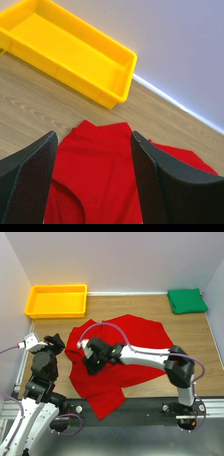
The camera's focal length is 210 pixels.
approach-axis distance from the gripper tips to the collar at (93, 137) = 7.0 in
